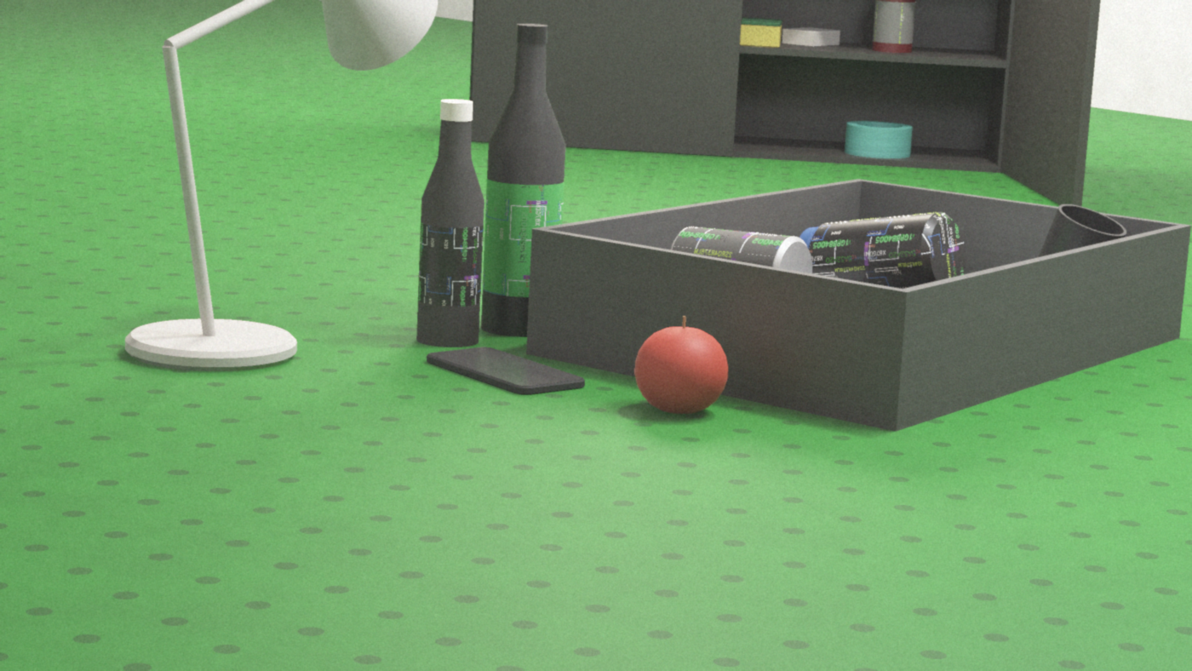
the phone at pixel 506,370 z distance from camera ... 208cm.
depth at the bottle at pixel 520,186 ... 225cm.
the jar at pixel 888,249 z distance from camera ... 214cm.
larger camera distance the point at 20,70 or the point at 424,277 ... The point at 20,70.
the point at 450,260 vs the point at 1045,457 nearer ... The point at 1045,457.
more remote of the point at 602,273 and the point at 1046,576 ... The point at 602,273.
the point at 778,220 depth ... 251cm.
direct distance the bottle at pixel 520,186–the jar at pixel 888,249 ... 36cm.
